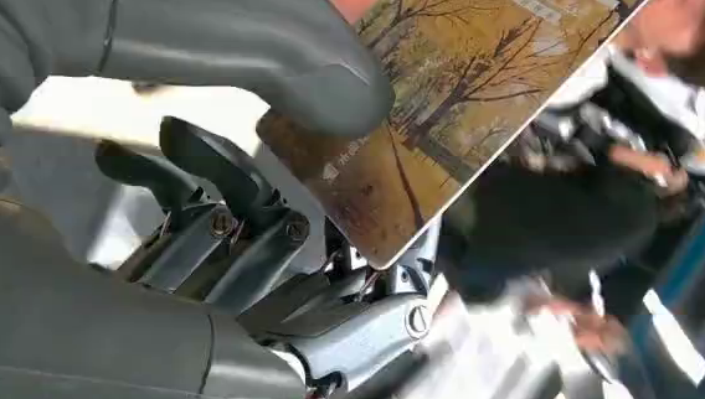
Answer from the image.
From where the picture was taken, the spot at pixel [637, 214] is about 194 cm away.
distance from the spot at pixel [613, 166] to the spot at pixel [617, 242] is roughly 30 cm
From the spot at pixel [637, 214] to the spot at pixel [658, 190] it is 14 cm.
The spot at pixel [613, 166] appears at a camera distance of 202 cm.
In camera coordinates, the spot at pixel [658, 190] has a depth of 197 cm.
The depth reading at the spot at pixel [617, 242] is 194 cm.
